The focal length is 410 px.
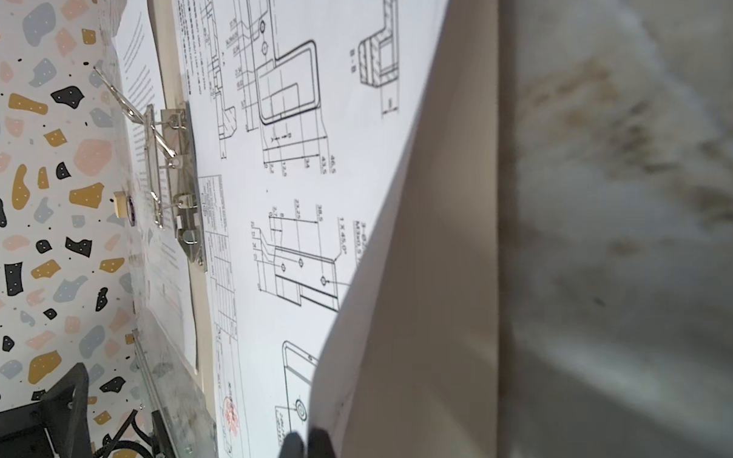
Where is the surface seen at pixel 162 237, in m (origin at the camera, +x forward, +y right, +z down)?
(0.360, -0.192, 0.008)

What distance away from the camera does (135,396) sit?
29.95 inches

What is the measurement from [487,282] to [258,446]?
0.179 meters

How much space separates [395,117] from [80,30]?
0.702 meters

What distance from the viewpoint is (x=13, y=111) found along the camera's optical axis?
21.28 inches

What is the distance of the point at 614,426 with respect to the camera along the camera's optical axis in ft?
0.255

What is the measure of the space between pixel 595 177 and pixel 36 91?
2.455ft

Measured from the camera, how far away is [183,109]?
0.238m

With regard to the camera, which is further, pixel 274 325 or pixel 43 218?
pixel 43 218

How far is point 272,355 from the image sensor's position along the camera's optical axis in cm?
18.5

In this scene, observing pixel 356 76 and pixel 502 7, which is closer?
pixel 502 7

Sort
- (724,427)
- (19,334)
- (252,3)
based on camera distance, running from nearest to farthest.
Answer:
(724,427)
(252,3)
(19,334)

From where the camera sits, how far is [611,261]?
7.4cm

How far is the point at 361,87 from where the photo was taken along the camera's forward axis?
4.27 inches

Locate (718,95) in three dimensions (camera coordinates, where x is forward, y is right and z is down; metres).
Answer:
(0.060, 0.045, -0.016)

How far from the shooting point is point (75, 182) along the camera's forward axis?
0.613 m

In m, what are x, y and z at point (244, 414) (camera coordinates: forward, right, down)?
(0.226, -0.070, 0.099)

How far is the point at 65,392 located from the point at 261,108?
28.7 cm

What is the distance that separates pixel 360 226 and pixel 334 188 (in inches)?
0.61

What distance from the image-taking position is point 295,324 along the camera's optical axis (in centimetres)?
16.1

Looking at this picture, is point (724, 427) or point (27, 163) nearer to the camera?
point (724, 427)

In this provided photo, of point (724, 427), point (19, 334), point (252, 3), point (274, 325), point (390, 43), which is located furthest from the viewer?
point (19, 334)
